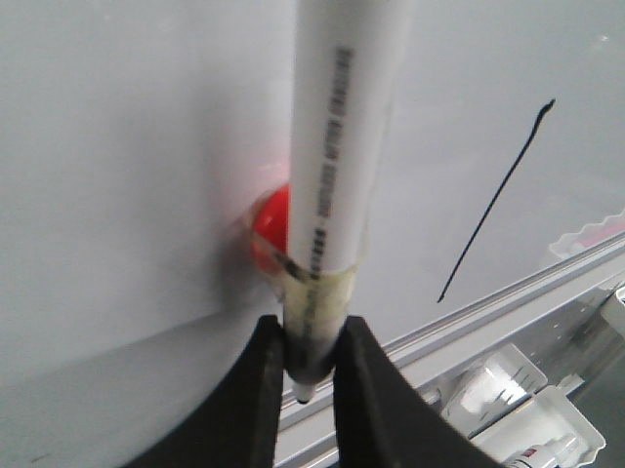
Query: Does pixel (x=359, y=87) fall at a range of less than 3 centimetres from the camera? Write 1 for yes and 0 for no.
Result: 0
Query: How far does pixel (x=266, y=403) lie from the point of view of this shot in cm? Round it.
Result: 8 centimetres
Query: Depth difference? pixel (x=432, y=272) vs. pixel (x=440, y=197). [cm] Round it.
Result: 3 centimetres
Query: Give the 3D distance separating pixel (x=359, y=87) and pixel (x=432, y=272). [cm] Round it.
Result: 14 centimetres
